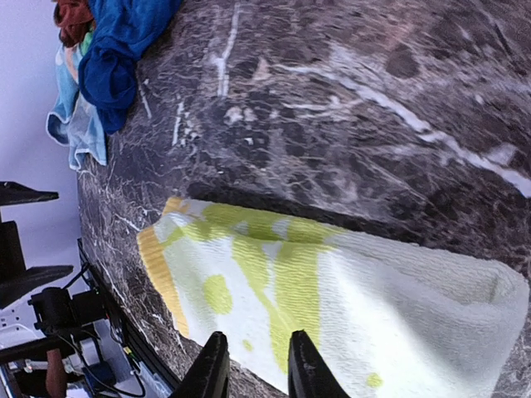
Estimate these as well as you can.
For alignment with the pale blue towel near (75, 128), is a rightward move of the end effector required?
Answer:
Nope
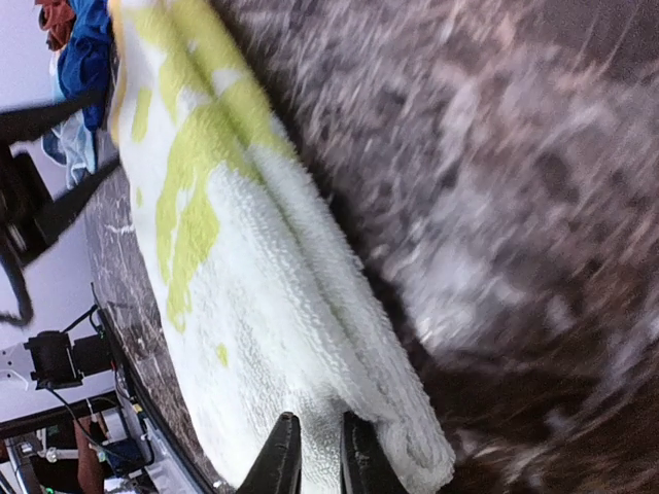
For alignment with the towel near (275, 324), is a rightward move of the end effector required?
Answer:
Nope
